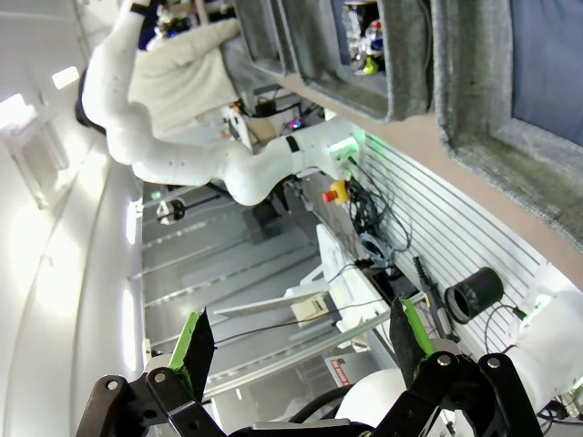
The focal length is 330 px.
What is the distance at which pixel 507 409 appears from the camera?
2.72 inches

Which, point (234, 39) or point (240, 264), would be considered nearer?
point (234, 39)

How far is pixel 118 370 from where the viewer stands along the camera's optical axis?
90.23 inches

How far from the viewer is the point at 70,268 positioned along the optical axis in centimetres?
225.8

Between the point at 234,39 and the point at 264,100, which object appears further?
the point at 264,100

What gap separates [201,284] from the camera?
3745 millimetres

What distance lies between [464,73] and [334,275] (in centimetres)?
103.3

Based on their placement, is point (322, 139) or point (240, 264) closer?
point (322, 139)

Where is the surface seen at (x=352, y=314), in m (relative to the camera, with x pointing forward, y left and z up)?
(1.245, -0.240, -0.341)

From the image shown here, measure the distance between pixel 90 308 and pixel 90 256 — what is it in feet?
1.86

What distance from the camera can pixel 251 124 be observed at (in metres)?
2.60

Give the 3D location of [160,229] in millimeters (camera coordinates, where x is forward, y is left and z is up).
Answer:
(4328, 1772, -43)

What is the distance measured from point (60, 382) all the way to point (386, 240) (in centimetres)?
203.1

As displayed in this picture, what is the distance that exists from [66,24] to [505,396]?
528.1 centimetres

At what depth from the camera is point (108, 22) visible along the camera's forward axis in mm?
3411

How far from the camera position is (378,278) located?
3.504ft

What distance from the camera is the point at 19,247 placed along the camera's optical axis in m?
1.69

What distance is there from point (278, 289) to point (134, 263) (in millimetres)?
1746

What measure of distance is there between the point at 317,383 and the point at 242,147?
7.982ft

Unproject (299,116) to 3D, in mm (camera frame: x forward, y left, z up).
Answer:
(2686, -77, 929)

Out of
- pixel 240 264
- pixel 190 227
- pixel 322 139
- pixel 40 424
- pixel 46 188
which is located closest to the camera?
pixel 322 139

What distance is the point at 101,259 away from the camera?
288.8 centimetres

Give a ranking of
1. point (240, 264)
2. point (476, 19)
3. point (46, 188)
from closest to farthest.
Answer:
point (476, 19)
point (46, 188)
point (240, 264)
